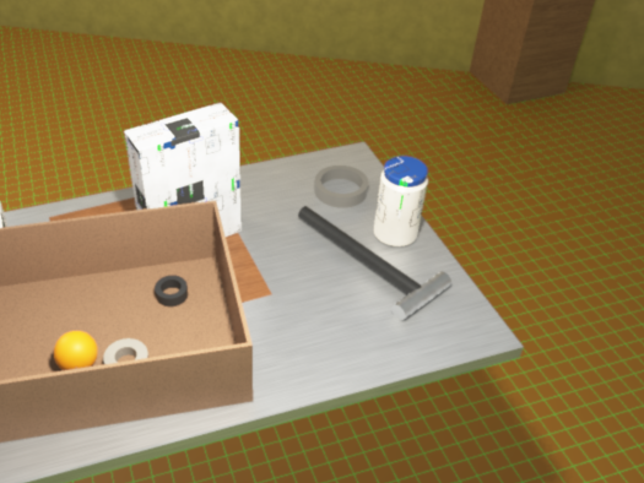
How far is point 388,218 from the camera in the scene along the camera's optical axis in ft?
3.911

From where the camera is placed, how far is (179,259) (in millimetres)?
1163

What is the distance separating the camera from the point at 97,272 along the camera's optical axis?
3.724 ft

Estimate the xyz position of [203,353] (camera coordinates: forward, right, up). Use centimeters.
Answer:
(88.2, -14.9, -14.1)

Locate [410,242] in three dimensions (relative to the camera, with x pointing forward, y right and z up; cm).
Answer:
(122.8, 14.8, -0.1)

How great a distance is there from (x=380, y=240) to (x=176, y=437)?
0.496 meters

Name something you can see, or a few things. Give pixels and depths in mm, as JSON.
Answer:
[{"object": "box", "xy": [188, 162], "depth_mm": 1079}, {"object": "jar", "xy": [400, 201], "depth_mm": 1161}]

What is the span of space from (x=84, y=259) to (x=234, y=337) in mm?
282

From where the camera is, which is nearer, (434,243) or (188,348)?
(188,348)

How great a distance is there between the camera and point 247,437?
1929 mm

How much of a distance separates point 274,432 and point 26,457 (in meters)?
1.117

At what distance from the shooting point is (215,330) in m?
1.062

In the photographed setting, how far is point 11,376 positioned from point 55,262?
204 millimetres

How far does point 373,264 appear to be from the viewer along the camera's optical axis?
3.831ft

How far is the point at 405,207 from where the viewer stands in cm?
116.8

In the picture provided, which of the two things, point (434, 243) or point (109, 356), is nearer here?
point (109, 356)

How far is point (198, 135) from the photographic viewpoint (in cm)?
105.9
